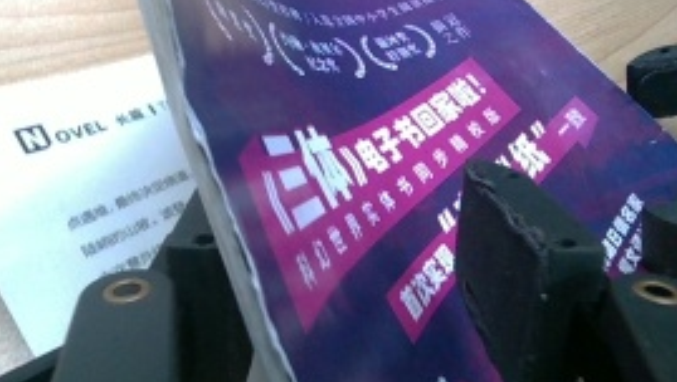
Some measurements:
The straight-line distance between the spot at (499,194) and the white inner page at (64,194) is 9.4 cm.
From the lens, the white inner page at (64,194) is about 12.2 cm away.
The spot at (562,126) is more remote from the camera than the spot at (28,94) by 3.5 cm.
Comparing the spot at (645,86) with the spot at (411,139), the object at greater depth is the spot at (645,86).
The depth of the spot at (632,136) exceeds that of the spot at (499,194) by 8.7 cm.
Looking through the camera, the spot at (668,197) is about 16.3 cm away.
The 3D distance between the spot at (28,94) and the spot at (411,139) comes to 9.7 cm.
